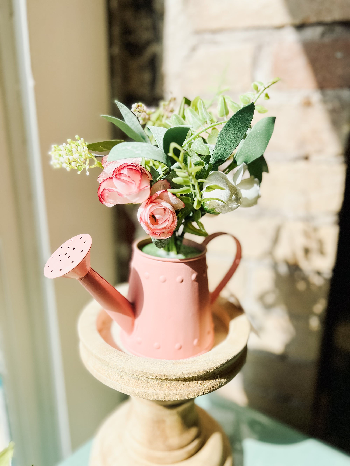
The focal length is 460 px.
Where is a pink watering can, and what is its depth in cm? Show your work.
Pixel: (151, 297)
Endpoints: (49, 259), (213, 323)
Size in the image = sqrt((213 - 49)^2 + (323 - 259)^2) = 176 px
True size: about 14.4 cm
Depth = focal length * true size / size in the image = 460 * 14.4 / 176 = 37.6 cm
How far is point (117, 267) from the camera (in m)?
0.63
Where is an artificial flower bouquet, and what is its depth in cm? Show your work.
Pixel: (178, 164)
Endpoints: (53, 166), (268, 140)
Size in the image = sqrt((268 - 53)^2 + (166 - 140)^2) = 217 px
True size: about 16.2 cm
Depth = focal length * true size / size in the image = 460 * 16.2 / 217 = 34.3 cm
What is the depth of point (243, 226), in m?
0.53
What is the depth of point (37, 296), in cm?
52.5
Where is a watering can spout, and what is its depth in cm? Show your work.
Pixel: (89, 278)
Endpoints: (59, 247), (133, 324)
Size in the image = sqrt((133 - 59)^2 + (324 - 247)^2) = 107 px
True size: about 8.5 cm
Depth = focal length * true size / size in the image = 460 * 8.5 / 107 = 36.5 cm
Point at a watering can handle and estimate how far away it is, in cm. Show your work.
Pixel: (231, 268)
Endpoints: (212, 303), (227, 233)
Size in the image = sqrt((227 - 212)^2 + (303 - 233)^2) = 72 px
True size: about 6.7 cm
Depth = focal length * true size / size in the image = 460 * 6.7 / 72 = 42.8 cm
